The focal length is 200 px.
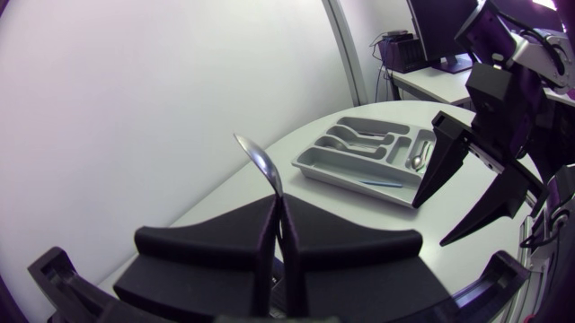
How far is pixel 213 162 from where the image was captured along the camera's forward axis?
0.713 meters

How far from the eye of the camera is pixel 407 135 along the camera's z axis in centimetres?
48.4

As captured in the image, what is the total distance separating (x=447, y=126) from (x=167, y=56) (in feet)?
2.360

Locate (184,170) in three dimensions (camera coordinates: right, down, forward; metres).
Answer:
(-0.325, 0.084, 0.645)

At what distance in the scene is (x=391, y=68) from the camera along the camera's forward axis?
1102 mm

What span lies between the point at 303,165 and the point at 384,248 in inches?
19.61

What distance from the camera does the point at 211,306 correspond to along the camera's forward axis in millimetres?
28

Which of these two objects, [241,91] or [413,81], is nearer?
[241,91]

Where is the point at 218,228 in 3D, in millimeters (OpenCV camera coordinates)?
(-17, 23, 53)

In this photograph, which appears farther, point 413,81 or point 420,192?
point 413,81

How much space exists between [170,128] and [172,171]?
14.5cm

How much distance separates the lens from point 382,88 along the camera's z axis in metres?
1.379

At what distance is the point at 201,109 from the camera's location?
658 mm

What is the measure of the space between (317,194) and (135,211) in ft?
1.933

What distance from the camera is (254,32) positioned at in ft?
2.429

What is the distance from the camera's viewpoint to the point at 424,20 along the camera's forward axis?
0.692 meters

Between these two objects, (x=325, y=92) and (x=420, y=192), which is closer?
(x=420, y=192)

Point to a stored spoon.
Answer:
(420,161)
